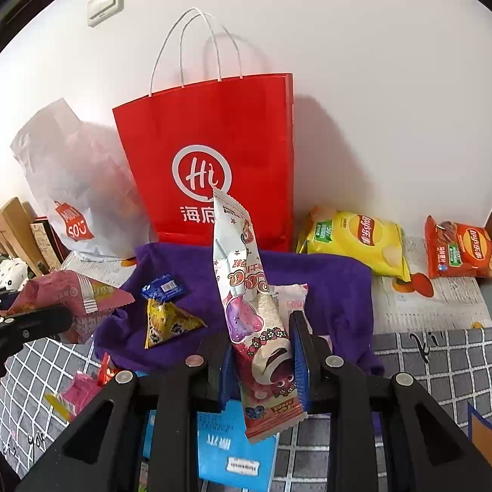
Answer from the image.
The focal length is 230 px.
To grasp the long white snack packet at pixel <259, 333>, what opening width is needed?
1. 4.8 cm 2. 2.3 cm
2. 2.3 cm
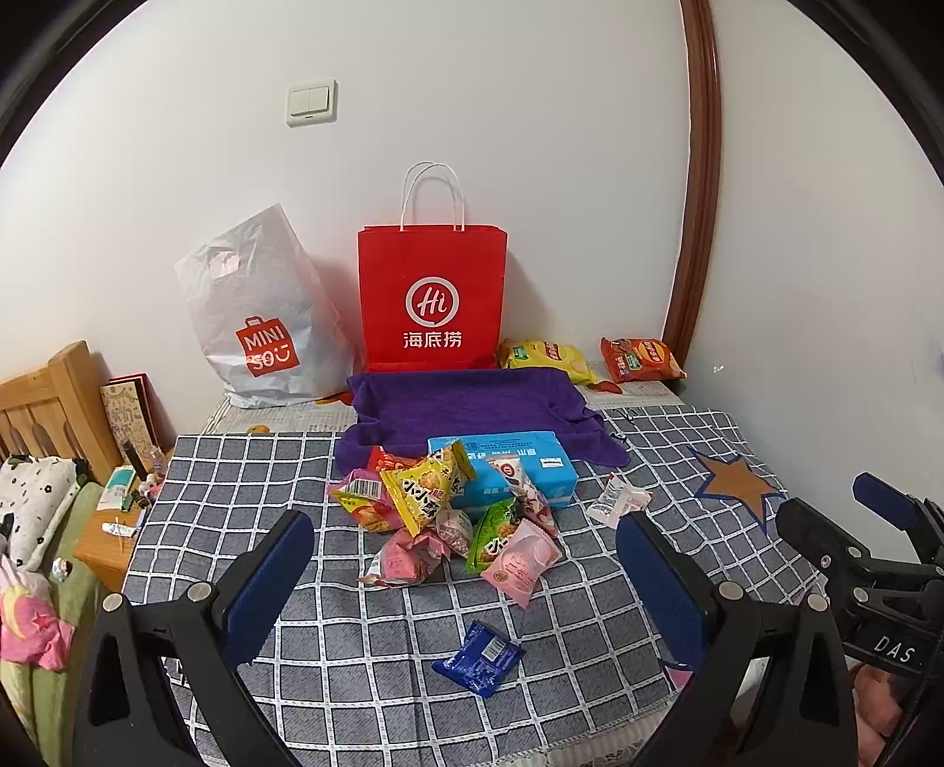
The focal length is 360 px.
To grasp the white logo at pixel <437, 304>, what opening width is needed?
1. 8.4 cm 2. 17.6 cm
1. 8.4 cm
